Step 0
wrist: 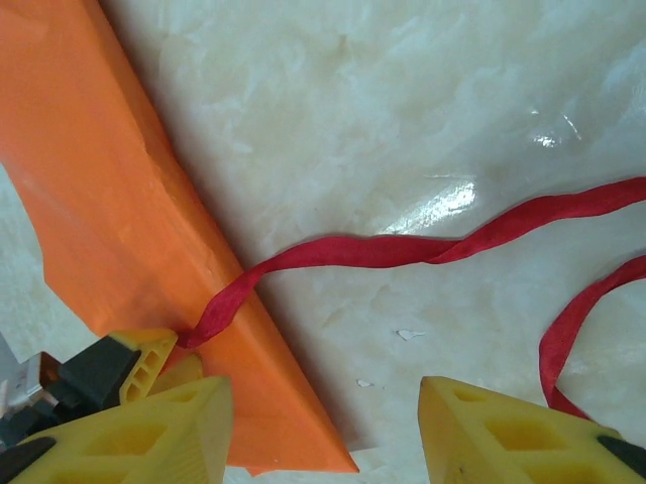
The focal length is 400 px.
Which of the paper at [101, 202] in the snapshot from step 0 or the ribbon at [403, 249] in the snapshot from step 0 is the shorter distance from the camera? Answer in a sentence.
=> In the depth comparison of the paper at [101, 202] in the snapshot from step 0 and the ribbon at [403, 249] in the snapshot from step 0, the closer one is the ribbon.
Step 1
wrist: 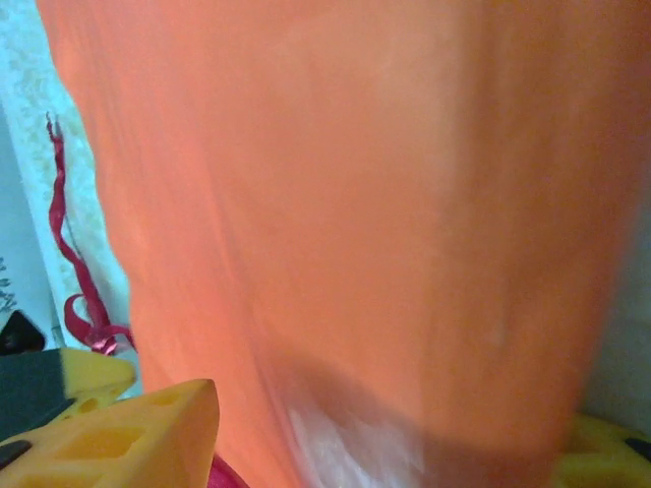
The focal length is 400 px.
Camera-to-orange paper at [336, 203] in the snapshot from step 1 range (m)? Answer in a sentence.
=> The depth of the orange paper at [336, 203] in the snapshot from step 1 is 0.100m.
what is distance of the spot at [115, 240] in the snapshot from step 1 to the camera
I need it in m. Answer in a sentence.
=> Relative to the camera, the spot at [115, 240] in the snapshot from step 1 sits at a depth of 0.238m.
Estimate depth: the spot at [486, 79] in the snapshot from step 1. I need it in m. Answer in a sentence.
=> The spot at [486, 79] in the snapshot from step 1 has a depth from the camera of 0.068m.
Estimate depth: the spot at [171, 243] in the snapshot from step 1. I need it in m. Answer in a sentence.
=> The spot at [171, 243] in the snapshot from step 1 appears at a camera distance of 0.182m.
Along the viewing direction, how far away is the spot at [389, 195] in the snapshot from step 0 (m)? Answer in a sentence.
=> The range from the camera to the spot at [389, 195] in the snapshot from step 0 is 0.204m.
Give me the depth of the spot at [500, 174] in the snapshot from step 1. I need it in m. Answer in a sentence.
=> The scene depth at the spot at [500, 174] in the snapshot from step 1 is 0.071m.
